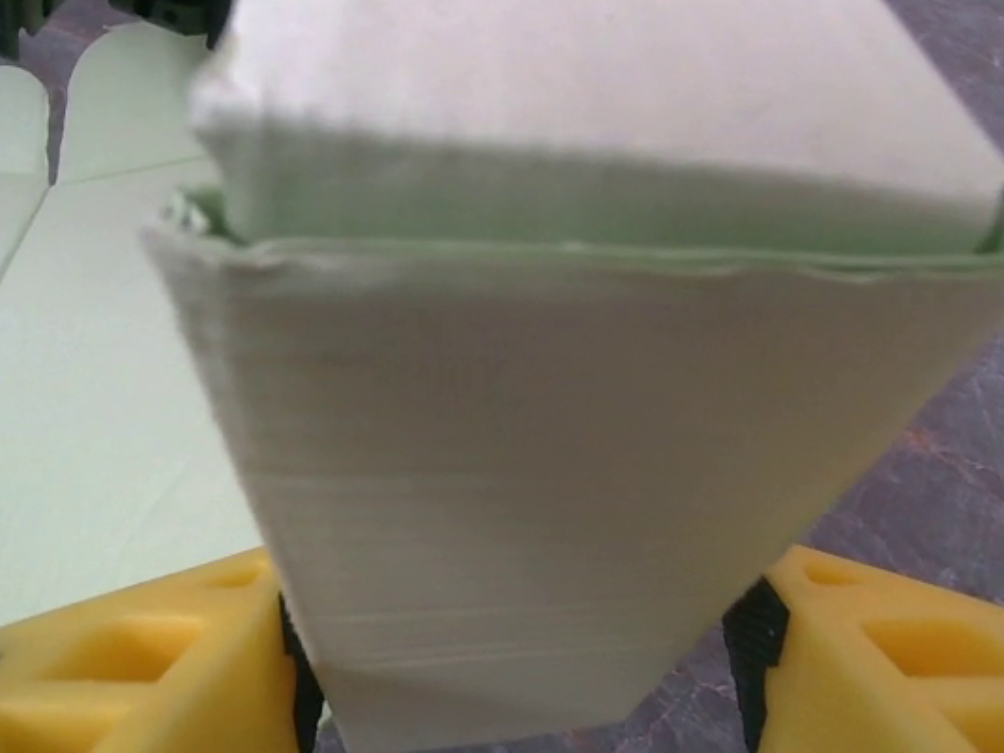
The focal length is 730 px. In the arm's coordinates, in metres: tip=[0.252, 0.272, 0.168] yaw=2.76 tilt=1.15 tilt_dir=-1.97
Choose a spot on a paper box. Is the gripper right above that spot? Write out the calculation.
Paper box: at (617, 416)
Where the gripper would land: (533, 572)
Offset right in the image ≈ 0.003 m
Offset up in the image ≈ -0.007 m (measured parallel to the ground, though from here the point appears above the landing spot)
Image right, in the arm's axes = (cos(yaw), sin(yaw)) = (cos(2.76), sin(2.76)) = (-0.928, 0.372)
Image up, in the arm's axes = (-sin(yaw), cos(yaw)) = (-0.372, -0.928)
Move = offset right * image right + offset up * image up = 0.003 * (-0.928, 0.372) + (-0.007) * (-0.372, -0.928) = (0.000, 0.008) m
New position = tip + move = (0.252, 0.272) + (0.000, 0.008) = (0.252, 0.280) m
Distance to move = sqrt(0.000^2 + 0.008^2) = 0.008 m
Lined up (within 0.02 m)? 0.008 < 0.02, so yes
